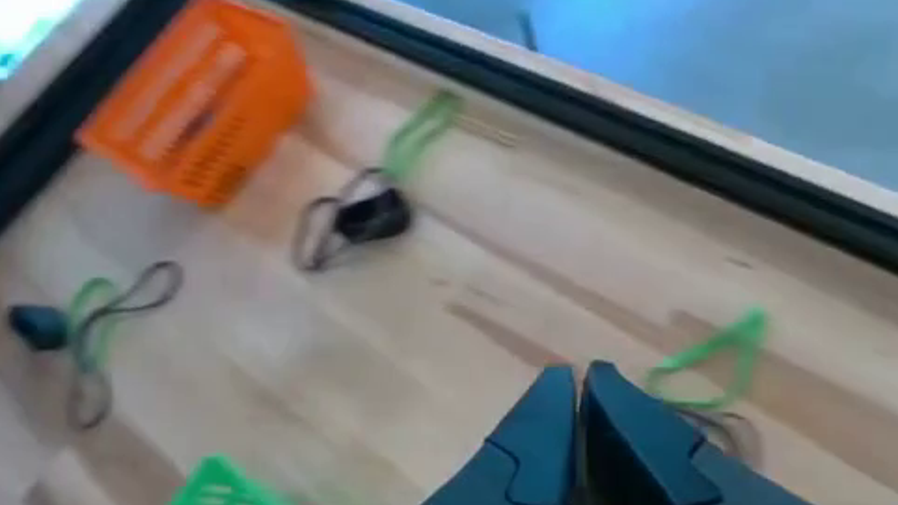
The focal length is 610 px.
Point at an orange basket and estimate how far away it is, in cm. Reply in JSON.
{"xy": [189, 101], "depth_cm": 48.6}
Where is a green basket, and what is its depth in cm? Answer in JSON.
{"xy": [218, 492], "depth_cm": 31.9}
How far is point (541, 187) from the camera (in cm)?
38.2
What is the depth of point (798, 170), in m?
0.328
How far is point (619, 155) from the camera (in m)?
0.375
